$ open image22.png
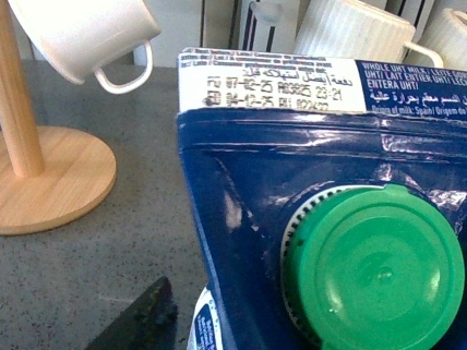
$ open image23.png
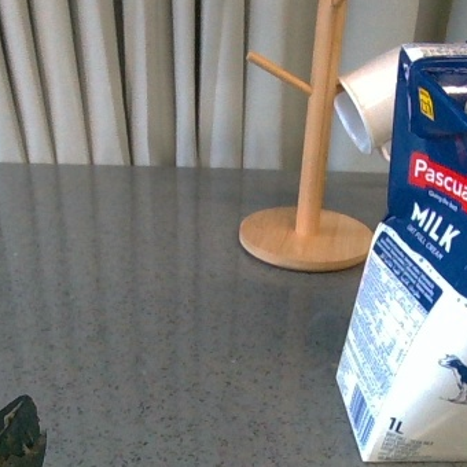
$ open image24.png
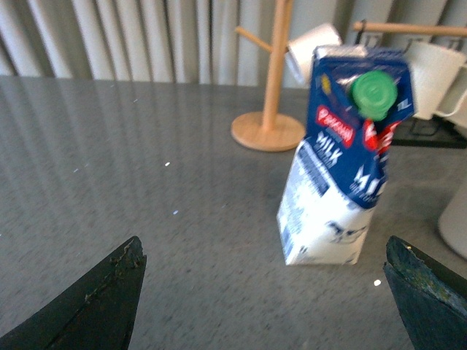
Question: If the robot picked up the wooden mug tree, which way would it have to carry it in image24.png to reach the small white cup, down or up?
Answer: up

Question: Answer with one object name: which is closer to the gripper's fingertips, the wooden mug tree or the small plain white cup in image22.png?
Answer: small plain white cup

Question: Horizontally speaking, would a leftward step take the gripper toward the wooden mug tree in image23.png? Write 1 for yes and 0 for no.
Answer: 0

